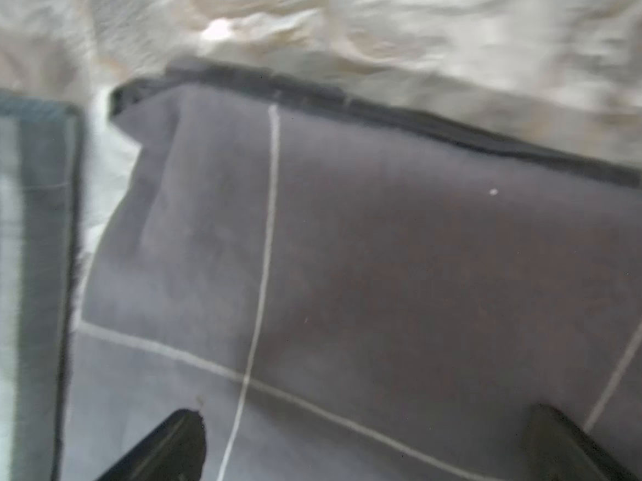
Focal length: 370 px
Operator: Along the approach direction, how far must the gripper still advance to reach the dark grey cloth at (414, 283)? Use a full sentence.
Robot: In the gripper's forward direction, the gap from the tips to the dark grey cloth at (414, 283) measures 2.2 cm.
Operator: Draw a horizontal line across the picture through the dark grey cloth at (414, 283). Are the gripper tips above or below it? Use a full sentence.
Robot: The gripper tips appear below the dark grey cloth at (414, 283) in the picture.
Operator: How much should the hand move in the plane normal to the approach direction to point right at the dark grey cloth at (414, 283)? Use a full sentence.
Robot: Aiming the tool tip at the dark grey cloth at (414, 283) without moving forward requires 1.0 cm to the right and 2.7 cm up.
